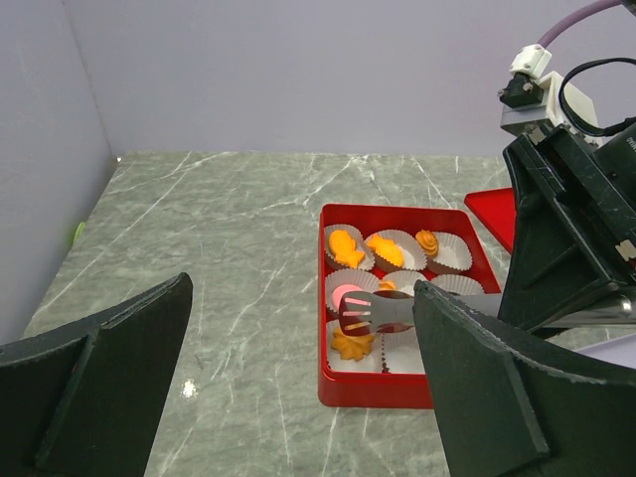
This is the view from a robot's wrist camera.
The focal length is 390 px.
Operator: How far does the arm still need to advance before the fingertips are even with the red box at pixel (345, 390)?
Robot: 4 cm.
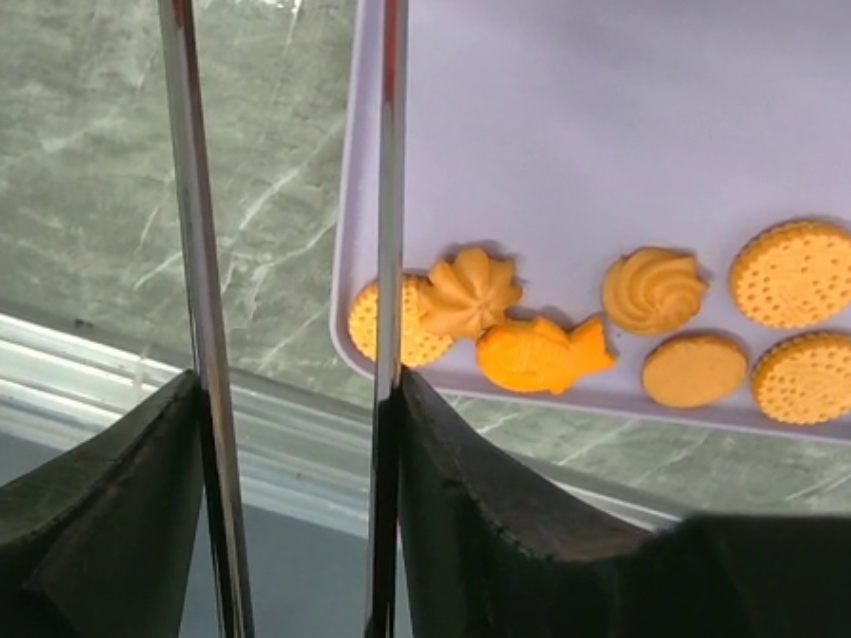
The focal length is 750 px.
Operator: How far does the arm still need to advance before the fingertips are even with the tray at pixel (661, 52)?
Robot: 15 cm.
